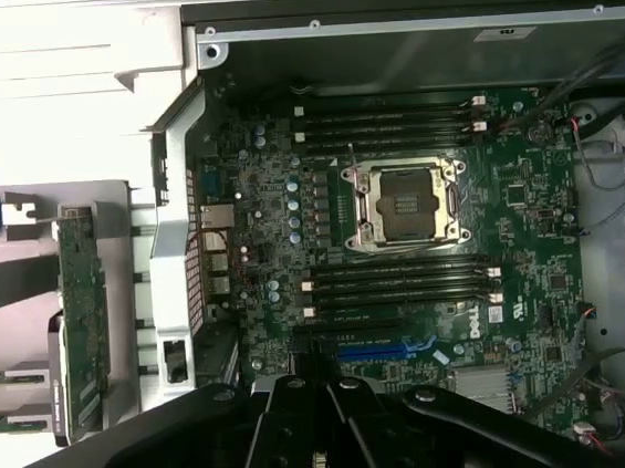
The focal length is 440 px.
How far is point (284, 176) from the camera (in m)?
0.353
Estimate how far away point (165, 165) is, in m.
0.220
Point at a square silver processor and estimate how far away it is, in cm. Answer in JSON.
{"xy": [406, 199], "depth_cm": 35.1}
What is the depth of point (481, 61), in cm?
29.6
